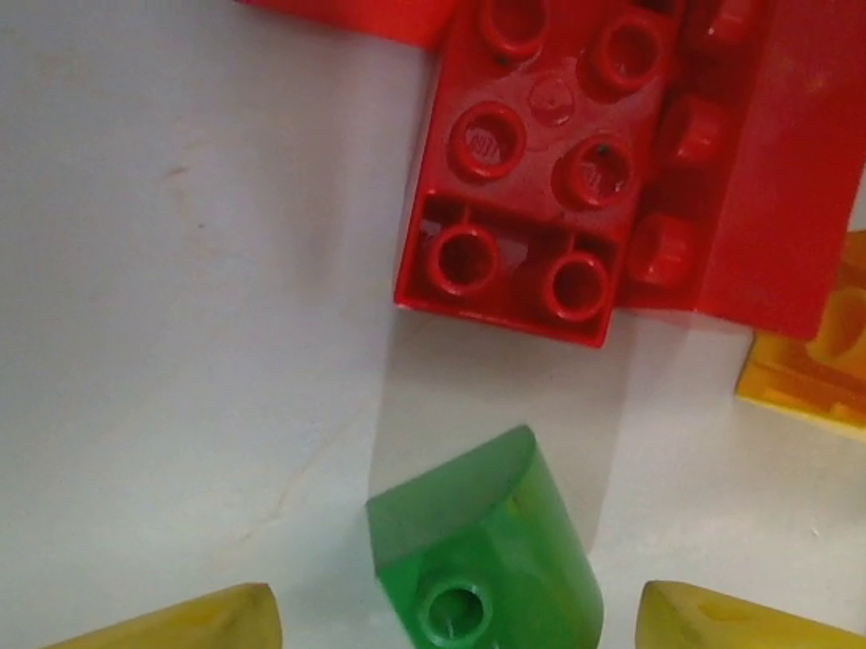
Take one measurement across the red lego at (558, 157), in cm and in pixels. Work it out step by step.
Real size ≈ 3.0 cm
Endpoints: (429, 131), (645, 175)
Size in the image = √((645 − 429)² + (175 − 131)²) = 220 px
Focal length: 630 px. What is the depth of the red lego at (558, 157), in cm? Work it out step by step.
Depth = focal length × real size / size in the image = 630 × 3.0 / 220 = 8.6 cm
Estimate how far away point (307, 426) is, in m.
0.105
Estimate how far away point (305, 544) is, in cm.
10.8
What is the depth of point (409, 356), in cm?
10.6
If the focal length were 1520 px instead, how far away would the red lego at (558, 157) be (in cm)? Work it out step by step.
Depth = focal length × real size / size in the image = 1520 × 3.0 / 220 = 20.7 cm
